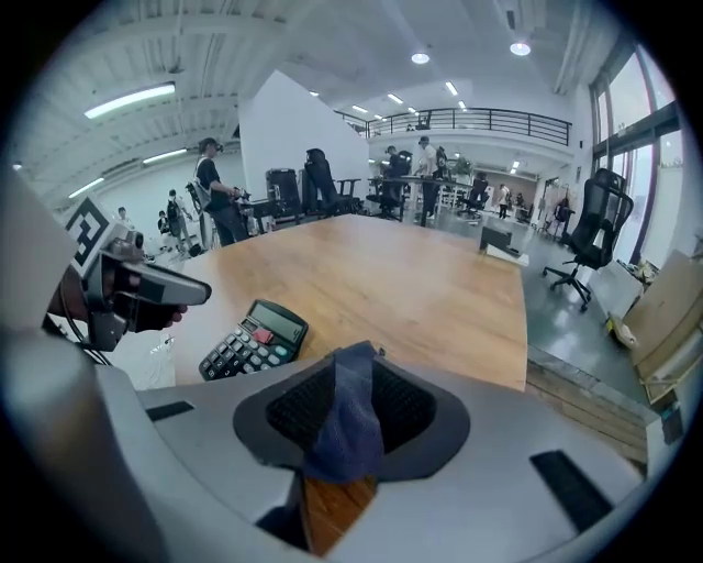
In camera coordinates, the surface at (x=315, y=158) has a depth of 1.74 m.
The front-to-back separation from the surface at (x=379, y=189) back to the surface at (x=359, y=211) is 0.73 m.
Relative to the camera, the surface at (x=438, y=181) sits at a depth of 1.15 m.
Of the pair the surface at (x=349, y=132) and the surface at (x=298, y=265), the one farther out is the surface at (x=349, y=132).
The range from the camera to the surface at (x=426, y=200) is 1.42 m.
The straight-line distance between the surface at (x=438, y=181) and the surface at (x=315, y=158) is 1.45 m.
